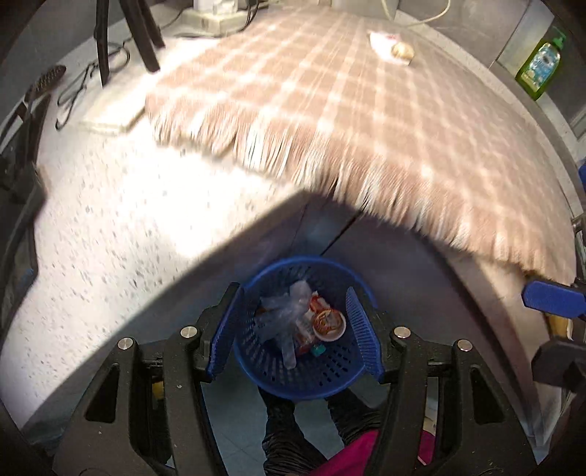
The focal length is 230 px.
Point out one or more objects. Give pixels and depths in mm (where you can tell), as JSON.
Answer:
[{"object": "checked fringed cloth", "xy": [366, 121], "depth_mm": 152}, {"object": "round foil-lidded cup", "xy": [329, 324], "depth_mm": 495}, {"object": "crumpled clear plastic bag", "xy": [288, 319]}]

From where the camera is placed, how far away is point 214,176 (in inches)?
5.18

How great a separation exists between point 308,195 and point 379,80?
0.543 feet

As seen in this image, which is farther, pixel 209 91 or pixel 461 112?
pixel 461 112

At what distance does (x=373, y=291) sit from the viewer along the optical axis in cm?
37.2

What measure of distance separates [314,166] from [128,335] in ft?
0.53

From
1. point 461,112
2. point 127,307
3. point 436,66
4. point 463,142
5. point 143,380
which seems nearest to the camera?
point 143,380

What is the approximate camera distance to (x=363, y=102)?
16.3 cm

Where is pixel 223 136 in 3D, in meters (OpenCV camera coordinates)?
(-0.044, -0.060, 0.127)

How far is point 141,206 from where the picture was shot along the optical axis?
119 mm

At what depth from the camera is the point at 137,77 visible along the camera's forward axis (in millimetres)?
166

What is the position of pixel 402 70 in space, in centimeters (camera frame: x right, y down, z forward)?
(14.0, -20.9, 21.2)

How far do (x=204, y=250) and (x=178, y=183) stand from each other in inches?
1.91

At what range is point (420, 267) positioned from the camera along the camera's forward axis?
0.24 meters

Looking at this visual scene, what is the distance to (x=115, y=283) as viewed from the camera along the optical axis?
10.1cm

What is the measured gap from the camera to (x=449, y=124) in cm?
17.8

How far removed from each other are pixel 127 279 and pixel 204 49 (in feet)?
0.81

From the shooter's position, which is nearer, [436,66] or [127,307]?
[127,307]
